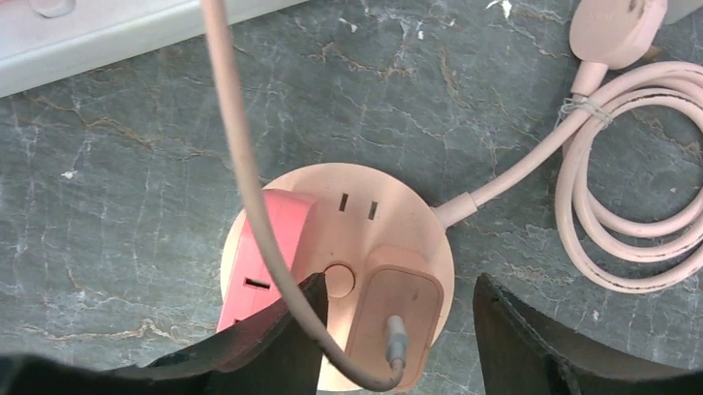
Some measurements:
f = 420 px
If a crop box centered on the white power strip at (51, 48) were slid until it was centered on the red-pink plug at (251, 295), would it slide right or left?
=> right
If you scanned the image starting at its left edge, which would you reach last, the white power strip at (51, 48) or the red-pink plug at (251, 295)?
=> the red-pink plug
